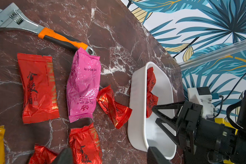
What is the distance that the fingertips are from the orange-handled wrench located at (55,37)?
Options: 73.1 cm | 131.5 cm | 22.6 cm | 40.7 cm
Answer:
22.6 cm
